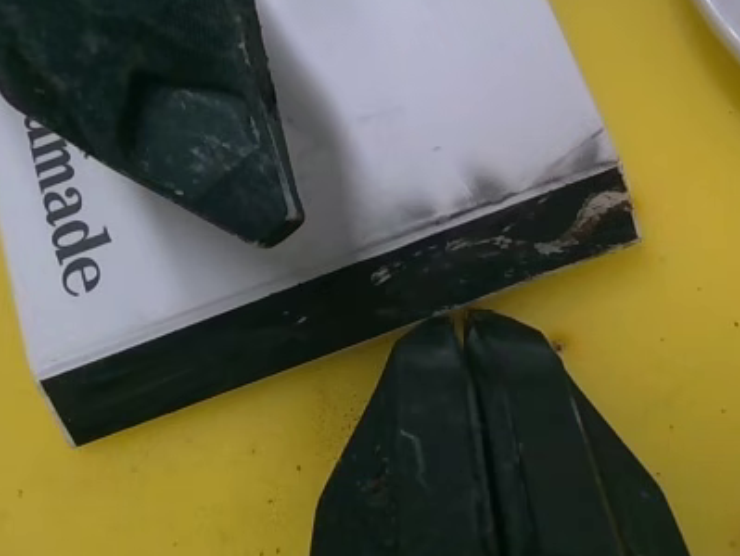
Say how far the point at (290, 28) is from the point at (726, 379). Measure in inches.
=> 3.2
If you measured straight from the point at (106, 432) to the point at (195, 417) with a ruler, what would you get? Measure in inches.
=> 0.5
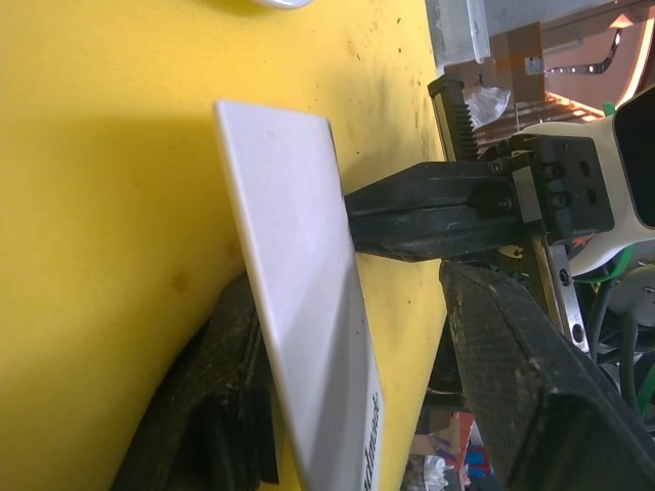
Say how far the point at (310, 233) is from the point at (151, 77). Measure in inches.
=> 1.5
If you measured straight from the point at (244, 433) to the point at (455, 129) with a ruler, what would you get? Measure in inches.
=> 6.0
